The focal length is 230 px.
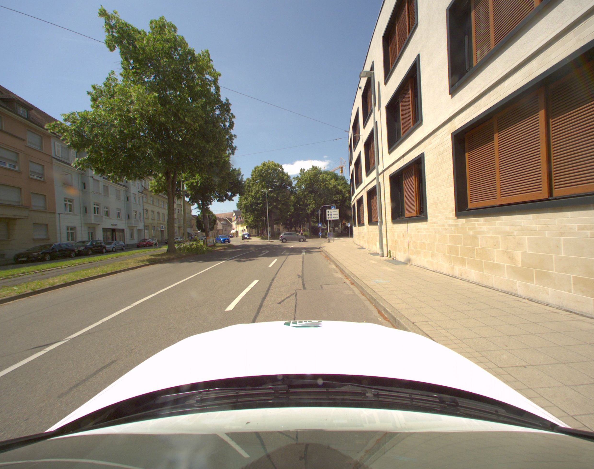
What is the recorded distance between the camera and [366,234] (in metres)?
15.4

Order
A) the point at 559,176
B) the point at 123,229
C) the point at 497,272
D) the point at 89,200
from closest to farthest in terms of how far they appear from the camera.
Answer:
1. the point at 559,176
2. the point at 497,272
3. the point at 89,200
4. the point at 123,229

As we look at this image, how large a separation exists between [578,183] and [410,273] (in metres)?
3.80

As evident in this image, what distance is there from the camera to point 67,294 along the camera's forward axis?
236 inches

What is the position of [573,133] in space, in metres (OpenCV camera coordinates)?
(4.10, -1.48, 3.39)

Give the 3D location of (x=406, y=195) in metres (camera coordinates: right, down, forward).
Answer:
(4.26, -1.49, 8.94)

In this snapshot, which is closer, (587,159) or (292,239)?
(587,159)

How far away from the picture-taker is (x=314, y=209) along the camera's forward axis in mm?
53518

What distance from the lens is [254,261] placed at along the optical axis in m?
12.2

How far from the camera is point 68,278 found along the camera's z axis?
791 centimetres

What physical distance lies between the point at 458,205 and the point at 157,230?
64.1 m

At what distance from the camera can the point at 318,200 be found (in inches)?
1950

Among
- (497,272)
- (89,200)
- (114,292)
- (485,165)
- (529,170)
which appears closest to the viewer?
(529,170)

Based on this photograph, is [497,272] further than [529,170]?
Yes

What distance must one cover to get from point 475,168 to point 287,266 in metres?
7.14

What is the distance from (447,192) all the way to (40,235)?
35.9 metres

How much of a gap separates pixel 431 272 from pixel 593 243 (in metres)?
3.74

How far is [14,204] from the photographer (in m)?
20.9

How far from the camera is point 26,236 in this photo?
22927mm

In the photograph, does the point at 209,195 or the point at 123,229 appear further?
the point at 123,229

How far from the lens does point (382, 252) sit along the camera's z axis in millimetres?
11018

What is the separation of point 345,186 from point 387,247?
61.5 meters

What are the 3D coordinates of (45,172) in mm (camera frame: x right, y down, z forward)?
(-27077, -6646, 25424)
